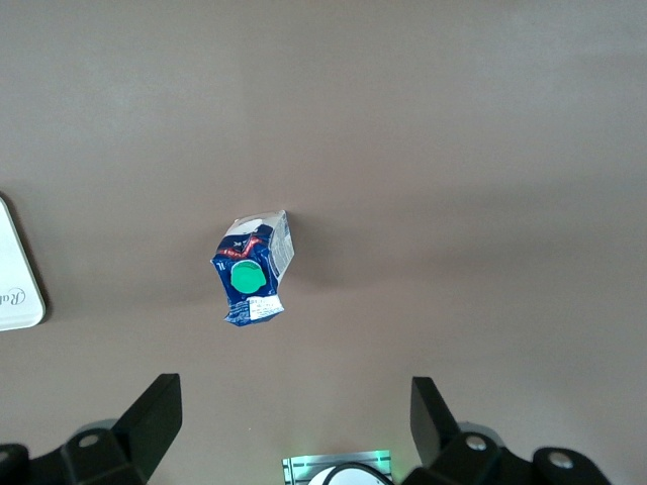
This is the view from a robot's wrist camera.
What is the distance between the camera and the point at (118,60)?

about 19.7 in

Estimate the distance from the camera to the point at (161,400).

about 5.2 in

Range to the point at (187,423)?

about 26.6 in

Estimate the distance from the camera to the point at (485,350).

about 25.1 in

Is the point at (64,61) or the point at (571,233) the nearer one?

the point at (64,61)

Tell me the distance from the viewpoint to the point at (420,166).

about 21.5 in

